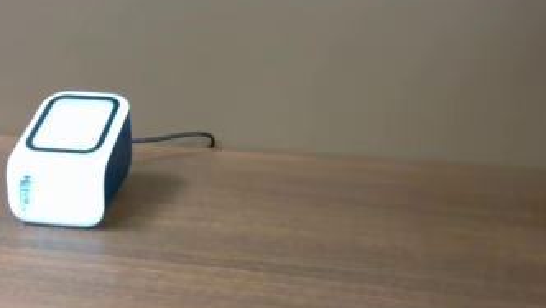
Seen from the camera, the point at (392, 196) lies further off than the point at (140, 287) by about fifteen centimetres.
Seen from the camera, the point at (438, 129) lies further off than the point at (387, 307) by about twenty-two centimetres.
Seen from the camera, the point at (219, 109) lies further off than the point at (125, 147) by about eleven centimetres.
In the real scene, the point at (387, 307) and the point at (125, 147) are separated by twenty-eight centimetres, point to point.
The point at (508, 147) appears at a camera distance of sixty-one centimetres.
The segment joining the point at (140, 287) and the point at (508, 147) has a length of forty-four centimetres.
